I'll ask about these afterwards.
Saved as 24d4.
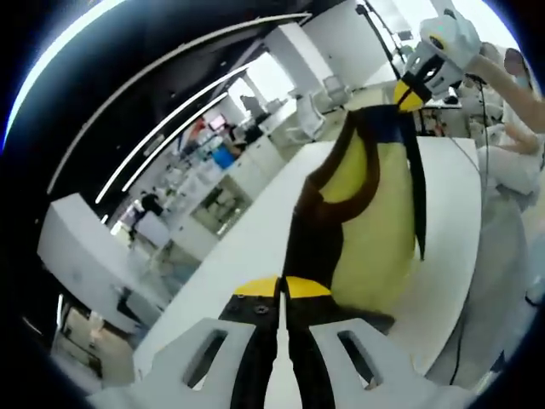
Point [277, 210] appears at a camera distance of 0.97 m.
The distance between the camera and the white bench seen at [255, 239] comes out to 0.90 m.
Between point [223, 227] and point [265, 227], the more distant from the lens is point [223, 227].
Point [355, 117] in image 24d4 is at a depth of 0.19 m.
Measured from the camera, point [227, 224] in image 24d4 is 3.13 m away.
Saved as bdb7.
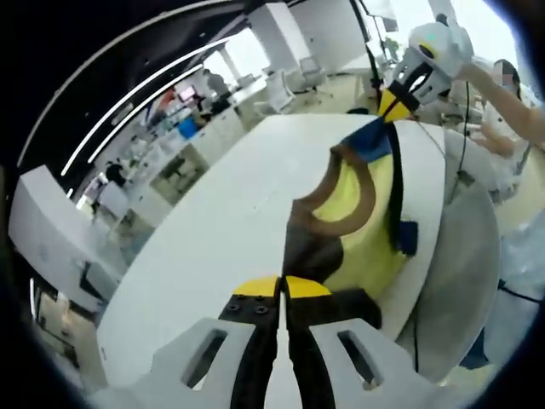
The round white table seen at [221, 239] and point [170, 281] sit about 0.31 m from each other.
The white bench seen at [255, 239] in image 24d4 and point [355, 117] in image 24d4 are 0.80 m apart.
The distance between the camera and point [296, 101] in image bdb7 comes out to 3.56 m.
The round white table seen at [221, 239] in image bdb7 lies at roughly 0.64 m from the camera.
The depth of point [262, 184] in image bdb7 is 0.76 m.
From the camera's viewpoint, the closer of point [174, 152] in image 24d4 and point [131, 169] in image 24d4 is point [131, 169] in image 24d4.
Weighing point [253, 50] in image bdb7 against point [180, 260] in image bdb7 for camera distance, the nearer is point [180, 260] in image bdb7.
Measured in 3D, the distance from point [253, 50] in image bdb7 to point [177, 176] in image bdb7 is 4.78 m.
